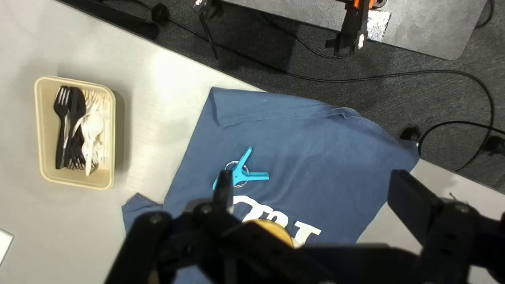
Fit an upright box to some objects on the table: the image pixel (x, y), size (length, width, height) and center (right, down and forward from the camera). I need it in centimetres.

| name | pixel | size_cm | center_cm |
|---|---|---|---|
| beige plastic container | [45, 88] | [22.3, 14.3, 5.7] | [-35.0, -1.3, 59.8] |

